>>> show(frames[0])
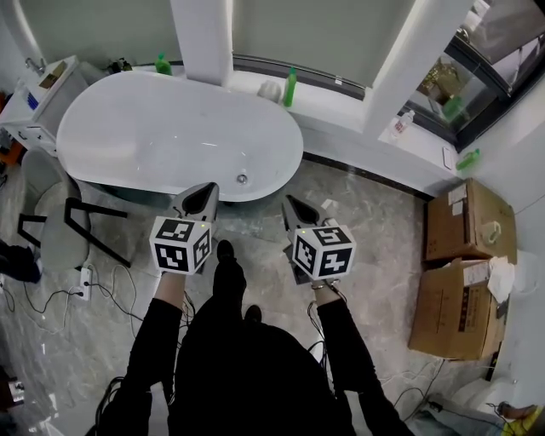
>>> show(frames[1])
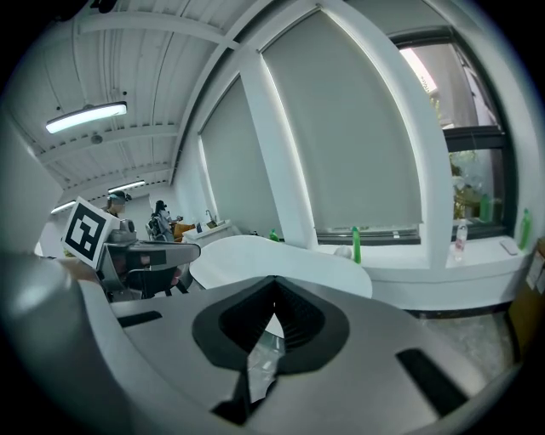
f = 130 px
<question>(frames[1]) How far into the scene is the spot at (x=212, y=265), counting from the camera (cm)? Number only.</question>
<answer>104.8</answer>
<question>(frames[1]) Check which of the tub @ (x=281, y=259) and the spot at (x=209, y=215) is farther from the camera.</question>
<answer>spot at (x=209, y=215)</answer>
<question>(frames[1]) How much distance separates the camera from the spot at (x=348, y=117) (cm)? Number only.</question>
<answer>61.5</answer>
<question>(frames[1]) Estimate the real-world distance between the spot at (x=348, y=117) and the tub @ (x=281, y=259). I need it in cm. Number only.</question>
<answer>113.7</answer>
